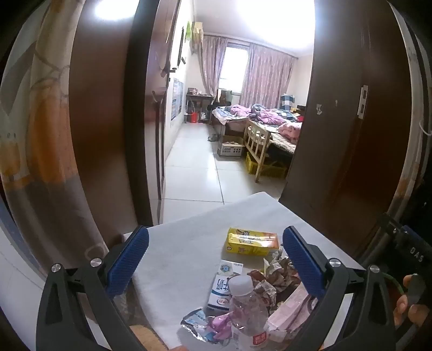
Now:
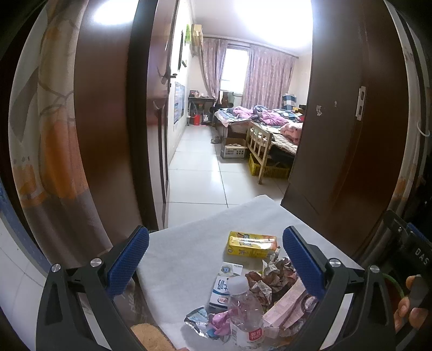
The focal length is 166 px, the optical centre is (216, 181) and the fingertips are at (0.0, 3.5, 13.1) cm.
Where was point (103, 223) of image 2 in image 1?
[93, 214]
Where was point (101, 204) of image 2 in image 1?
[92, 195]
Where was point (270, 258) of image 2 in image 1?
[272, 256]
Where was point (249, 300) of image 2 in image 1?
[252, 301]
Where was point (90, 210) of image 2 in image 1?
[78, 199]
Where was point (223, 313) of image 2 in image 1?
[224, 315]
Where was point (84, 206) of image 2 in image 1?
[72, 193]
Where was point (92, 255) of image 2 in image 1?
[79, 249]
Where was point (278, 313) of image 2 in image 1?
[284, 314]
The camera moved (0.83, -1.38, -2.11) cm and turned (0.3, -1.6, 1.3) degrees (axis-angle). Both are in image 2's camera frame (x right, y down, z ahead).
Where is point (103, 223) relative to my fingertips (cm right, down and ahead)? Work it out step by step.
Same point in image 1: (93, 214)
Lens distortion: too large to triangulate
Depth ≈ 26.7 cm
Right of the camera ≈ -22.5 cm
Down from the camera ≈ 8.3 cm
Offset = (right, down, depth) - fingertips = (-22.5, 8.3, 26.7) - (0.0, 3.5, 13.1) = (-22.5, 4.8, 13.6) cm
Is that point where the fingertips would close? no
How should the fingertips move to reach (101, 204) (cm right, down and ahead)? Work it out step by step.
Same point in image 1: (92, 195)
Lens distortion: too large to triangulate
Depth ≈ 26.3 cm
Right of the camera ≈ -22.5 cm
Down from the camera ≈ 4.5 cm
Offset = (right, down, depth) - fingertips = (-22.5, 4.5, 26.3) - (0.0, 3.5, 13.1) = (-22.5, 1.0, 13.2) cm
Is that point where the fingertips would close? no
